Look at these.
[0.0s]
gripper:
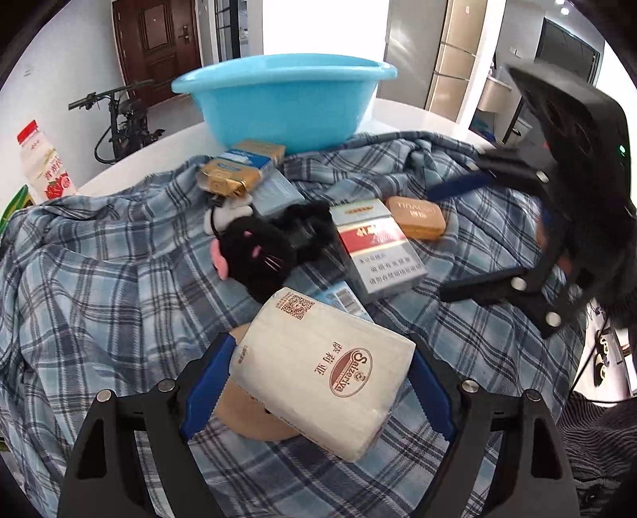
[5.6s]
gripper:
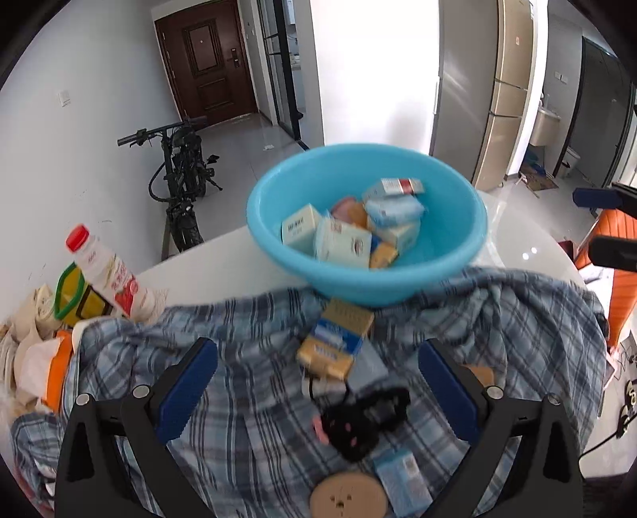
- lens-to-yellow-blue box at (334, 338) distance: 251 mm
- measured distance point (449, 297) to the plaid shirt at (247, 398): 281 mm
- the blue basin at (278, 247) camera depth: 231 mm
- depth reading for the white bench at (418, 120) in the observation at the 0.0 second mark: 419 mm
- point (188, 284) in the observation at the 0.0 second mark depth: 186 mm
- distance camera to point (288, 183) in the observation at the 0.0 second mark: 234 mm
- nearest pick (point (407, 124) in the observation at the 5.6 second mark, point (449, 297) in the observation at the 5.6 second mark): point (449, 297) in the observation at the 5.6 second mark
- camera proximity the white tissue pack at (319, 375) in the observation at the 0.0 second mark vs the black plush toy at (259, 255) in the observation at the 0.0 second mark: the white tissue pack
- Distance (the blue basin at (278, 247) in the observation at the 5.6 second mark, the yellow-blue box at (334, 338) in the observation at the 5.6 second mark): 111 mm
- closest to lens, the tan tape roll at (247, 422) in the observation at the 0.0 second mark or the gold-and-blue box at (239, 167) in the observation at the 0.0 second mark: the tan tape roll
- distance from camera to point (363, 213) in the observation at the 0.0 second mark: 208 mm
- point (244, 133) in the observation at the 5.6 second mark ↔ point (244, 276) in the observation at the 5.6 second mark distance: 3095 mm
